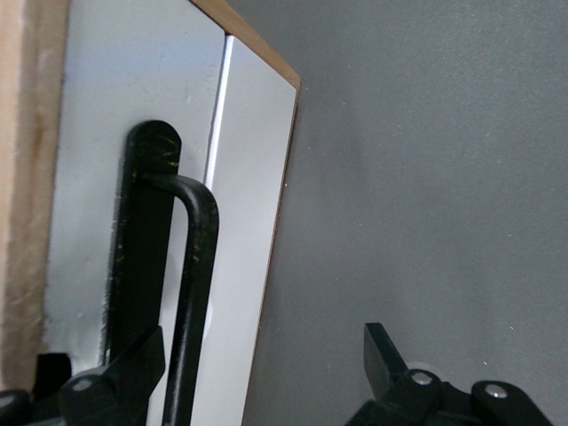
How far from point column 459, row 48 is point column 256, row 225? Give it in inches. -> 7.6 inches
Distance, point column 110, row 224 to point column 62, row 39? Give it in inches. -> 2.5 inches
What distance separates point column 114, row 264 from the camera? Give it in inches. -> 5.4 inches
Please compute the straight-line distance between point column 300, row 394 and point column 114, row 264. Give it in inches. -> 8.9 inches
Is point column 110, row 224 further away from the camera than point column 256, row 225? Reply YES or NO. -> NO
